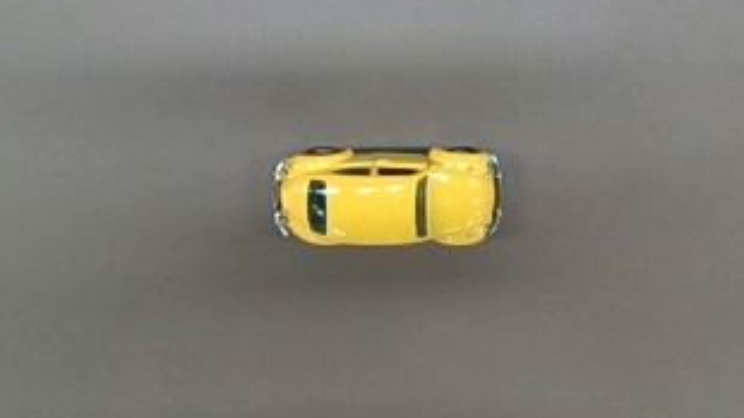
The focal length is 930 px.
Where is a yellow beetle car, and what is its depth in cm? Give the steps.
Location: (373, 195)
Opposite edges: (274, 195), (498, 195)
Size in the image = 498 - 274 = 224 px
Real size ≈ 10.8 cm
Distance = focal length × real size / size in the image = 930 × 10.8 / 224 = 44.8 cm
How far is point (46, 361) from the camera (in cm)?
47.9
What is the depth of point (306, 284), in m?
0.478
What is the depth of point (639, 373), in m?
0.491
